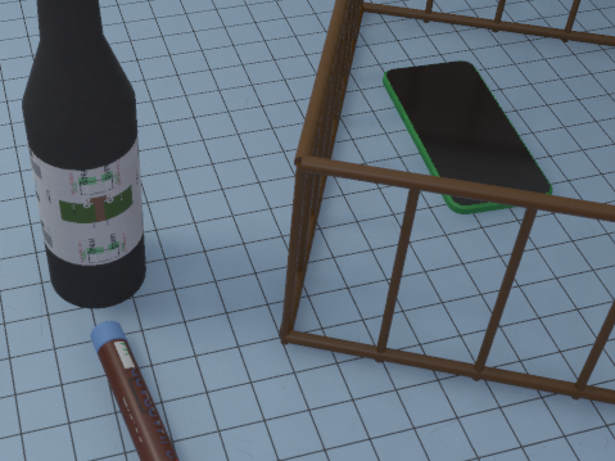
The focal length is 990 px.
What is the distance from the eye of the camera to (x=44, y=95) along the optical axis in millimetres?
490

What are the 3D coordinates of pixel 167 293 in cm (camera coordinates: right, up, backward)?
(-8.6, -3.9, -60.9)

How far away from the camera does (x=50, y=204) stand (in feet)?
1.767

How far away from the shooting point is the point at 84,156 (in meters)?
0.507

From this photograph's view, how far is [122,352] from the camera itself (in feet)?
1.817

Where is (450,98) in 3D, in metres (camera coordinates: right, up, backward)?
(0.106, 0.099, -0.749)

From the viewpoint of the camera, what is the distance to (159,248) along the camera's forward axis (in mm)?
634

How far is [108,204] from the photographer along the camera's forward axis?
538 mm

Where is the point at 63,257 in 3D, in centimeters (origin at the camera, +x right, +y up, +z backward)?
(-14.1, -1.6, -56.7)

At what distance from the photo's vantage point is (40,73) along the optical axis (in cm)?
48.7

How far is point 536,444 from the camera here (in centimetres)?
55.7

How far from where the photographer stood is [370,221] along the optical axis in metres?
0.665
